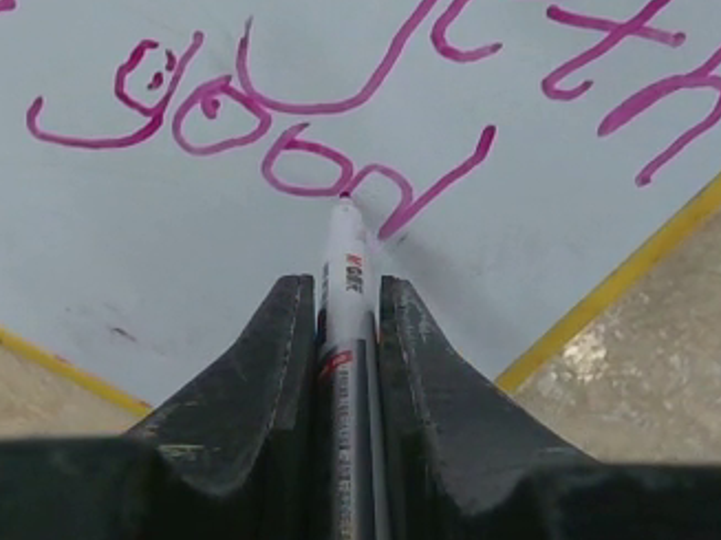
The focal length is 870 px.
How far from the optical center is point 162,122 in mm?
200

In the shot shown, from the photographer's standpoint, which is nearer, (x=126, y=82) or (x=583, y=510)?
(x=583, y=510)

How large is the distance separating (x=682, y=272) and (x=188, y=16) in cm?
17.9

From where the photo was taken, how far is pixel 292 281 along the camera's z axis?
139mm

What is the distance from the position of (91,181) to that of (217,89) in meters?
0.045

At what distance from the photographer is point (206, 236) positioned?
8.66 inches

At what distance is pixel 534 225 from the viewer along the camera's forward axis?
0.200 metres

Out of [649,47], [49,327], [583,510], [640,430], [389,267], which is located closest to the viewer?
[583,510]

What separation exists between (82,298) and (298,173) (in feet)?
0.258

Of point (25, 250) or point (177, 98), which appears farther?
point (25, 250)

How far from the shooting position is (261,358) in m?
0.105

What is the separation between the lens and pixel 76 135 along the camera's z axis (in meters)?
0.206

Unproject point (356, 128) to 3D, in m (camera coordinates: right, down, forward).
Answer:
(-0.001, -0.032, 0.193)

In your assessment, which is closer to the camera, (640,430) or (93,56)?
(93,56)

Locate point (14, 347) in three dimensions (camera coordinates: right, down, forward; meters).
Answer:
(-0.102, 0.022, 0.258)

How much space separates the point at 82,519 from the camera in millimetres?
33

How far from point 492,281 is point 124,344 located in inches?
4.24

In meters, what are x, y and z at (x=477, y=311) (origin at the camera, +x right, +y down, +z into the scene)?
(0.029, 0.010, 0.218)

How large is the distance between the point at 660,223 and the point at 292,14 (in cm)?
9.3

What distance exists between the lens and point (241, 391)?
94 mm

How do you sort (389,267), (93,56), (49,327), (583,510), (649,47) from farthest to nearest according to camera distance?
(49,327)
(389,267)
(93,56)
(649,47)
(583,510)

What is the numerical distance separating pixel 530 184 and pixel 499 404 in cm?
10.8

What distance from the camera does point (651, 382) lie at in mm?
283
